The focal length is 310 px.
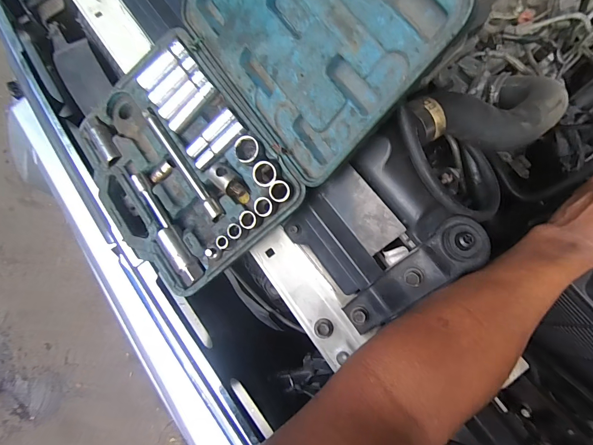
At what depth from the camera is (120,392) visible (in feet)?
3.821

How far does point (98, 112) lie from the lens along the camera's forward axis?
0.366 m

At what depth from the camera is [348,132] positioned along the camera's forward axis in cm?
25.3

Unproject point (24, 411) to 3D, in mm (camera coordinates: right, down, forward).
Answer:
(-953, 665, 1114)

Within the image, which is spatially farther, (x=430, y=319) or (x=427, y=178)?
(x=427, y=178)

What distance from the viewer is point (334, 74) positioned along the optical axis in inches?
9.95

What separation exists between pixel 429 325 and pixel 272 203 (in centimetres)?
16.5

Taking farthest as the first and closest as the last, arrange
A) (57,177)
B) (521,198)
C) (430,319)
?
(57,177) → (521,198) → (430,319)

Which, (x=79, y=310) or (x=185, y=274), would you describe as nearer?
(x=185, y=274)

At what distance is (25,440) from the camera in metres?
1.101

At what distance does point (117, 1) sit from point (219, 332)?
1.530 feet

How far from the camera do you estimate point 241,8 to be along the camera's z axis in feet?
0.922

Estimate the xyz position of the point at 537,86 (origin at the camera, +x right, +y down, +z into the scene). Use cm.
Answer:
(29.4, -16.5, 37.2)

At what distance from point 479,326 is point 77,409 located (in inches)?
56.20

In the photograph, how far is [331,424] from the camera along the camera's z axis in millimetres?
179

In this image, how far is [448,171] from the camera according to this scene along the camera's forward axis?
29.9 centimetres

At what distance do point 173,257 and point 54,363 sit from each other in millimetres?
1224

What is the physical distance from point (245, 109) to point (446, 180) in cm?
20.9

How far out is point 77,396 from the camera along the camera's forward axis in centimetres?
113.9

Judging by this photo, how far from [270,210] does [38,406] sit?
53.98 inches

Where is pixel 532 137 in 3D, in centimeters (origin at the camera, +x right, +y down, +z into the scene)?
(26.1, -9.3, 33.7)

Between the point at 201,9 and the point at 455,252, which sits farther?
the point at 201,9

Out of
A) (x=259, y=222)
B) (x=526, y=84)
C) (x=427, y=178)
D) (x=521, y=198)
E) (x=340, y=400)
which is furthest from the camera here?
(x=521, y=198)
